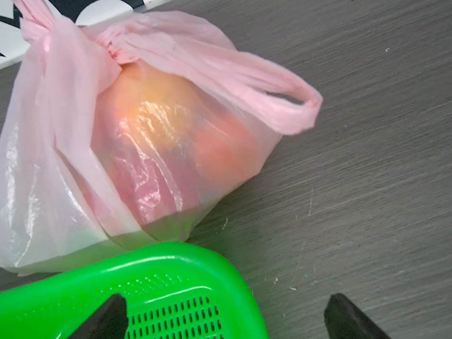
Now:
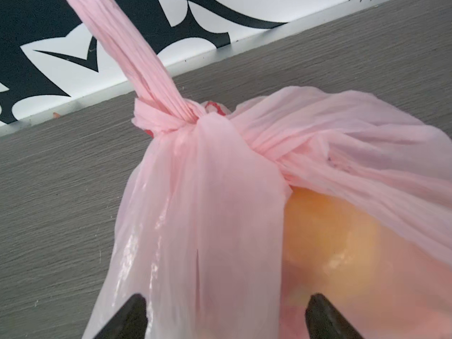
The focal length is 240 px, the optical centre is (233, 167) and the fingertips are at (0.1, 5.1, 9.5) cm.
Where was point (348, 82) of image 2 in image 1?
[227, 28]
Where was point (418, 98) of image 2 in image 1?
[275, 37]
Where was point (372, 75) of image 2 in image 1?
[244, 21]
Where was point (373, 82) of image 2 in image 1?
[245, 27]
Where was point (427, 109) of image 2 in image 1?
[280, 44]
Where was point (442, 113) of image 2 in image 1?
[290, 46]
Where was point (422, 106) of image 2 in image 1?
[276, 42]
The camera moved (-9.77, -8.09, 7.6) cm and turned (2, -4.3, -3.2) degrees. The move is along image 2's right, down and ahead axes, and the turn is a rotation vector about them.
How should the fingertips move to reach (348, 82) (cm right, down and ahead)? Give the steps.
Same point in image 1: (227, 28)
Lens distortion: small
Without the rotation = (227, 28) rotated by (-2, 4.3, 3.2) degrees = (252, 39)
Disparity in x = 252 − 348 = -96 px
Pixels from centre = 252 − 233 = 19 px
Depth = (focal length × move right − pixels from centre × move ahead) ÷ disparity = (240 × (-9.77) − 19 × 7.6) ÷ (-96) = (-2344.8 − 144.4) ÷ (-96) = -2489.2 ÷ (-96) = 25.9 cm
Right of the camera ≈ 12.3 cm
Down from the camera ≈ -8.5 cm
Offset = (right, down, depth) − fingertips = (12.3, -8.5, 25.9) − (0.1, 5.1, 9.5) = (12.2, -13.6, 16.4) cm
Is that point where the fingertips would close? no
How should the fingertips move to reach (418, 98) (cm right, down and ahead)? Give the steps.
Same point in image 1: (275, 37)
Lens distortion: small
Without the rotation = (275, 37) rotated by (-2, 4.3, 3.2) degrees = (300, 49)
Disparity in x = 300 − 418 = -118 px
Pixels from centre = 300 − 233 = 67 px
Depth = (focal length × move right − pixels from centre × move ahead) ÷ disparity = (240 × (-9.77) − 67 × 7.6) ÷ (-118) = (-2344.8 − 509.2) ÷ (-118) = -2854 ÷ (-118) = 24.2 cm
Right of the camera ≈ 18.7 cm
Down from the camera ≈ -6.5 cm
Offset = (right, down, depth) − fingertips = (18.7, -6.5, 24.2) − (0.1, 5.1, 9.5) = (18.6, -11.6, 14.7) cm
Is that point where the fingertips would close? no
